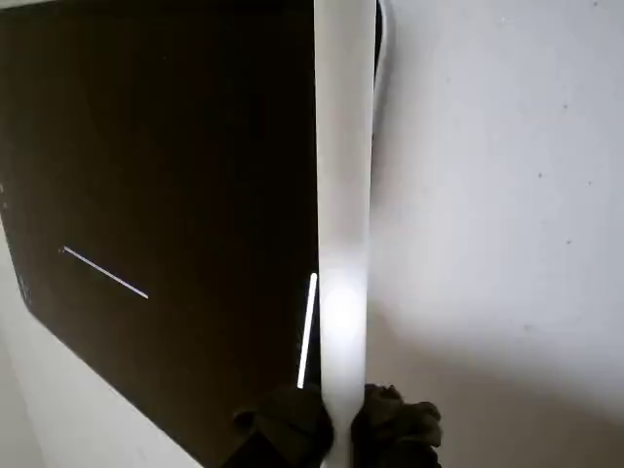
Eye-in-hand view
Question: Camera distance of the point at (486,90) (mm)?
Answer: 100 mm

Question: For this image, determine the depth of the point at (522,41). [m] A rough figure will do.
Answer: 0.09 m

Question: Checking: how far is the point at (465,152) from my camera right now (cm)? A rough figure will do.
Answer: 11 cm

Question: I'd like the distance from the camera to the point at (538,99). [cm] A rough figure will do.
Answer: 9 cm

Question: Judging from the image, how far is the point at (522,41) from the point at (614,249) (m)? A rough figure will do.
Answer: 0.06 m

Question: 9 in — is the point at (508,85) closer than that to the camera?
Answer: yep

